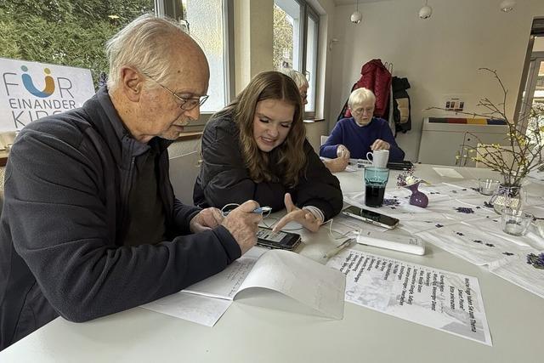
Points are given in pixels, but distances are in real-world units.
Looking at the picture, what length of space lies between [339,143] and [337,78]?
285 cm

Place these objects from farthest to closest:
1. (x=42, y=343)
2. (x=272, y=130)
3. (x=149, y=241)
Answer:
(x=272, y=130) > (x=149, y=241) > (x=42, y=343)

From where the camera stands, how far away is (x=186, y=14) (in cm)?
205

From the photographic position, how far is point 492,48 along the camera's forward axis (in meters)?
4.25

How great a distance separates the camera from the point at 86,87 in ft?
4.62

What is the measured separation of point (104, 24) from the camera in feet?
5.01

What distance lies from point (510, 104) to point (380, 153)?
13.0ft

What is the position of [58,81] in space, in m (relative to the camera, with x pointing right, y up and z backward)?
(-0.89, 0.42, -1.29)

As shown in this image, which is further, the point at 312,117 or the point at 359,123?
the point at 312,117

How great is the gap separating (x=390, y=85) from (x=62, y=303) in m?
4.64

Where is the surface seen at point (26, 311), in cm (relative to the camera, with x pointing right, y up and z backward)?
(-53, -28, -67)

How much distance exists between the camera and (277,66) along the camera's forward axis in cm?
333

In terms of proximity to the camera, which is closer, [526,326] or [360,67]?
[526,326]

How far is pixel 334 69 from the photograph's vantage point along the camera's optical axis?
506cm

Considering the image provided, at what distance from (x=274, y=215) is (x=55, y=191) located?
2.41 ft

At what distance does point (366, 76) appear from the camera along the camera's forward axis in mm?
4445

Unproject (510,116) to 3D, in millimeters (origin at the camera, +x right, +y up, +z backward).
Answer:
(3419, 939, -4441)

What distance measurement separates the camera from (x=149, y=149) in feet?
2.62

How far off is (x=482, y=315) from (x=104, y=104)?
3.05ft

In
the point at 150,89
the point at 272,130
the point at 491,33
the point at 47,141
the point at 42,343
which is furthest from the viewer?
the point at 491,33

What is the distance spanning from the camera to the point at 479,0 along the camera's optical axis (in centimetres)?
418

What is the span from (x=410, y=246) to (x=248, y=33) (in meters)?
2.16

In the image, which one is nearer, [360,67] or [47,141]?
[47,141]
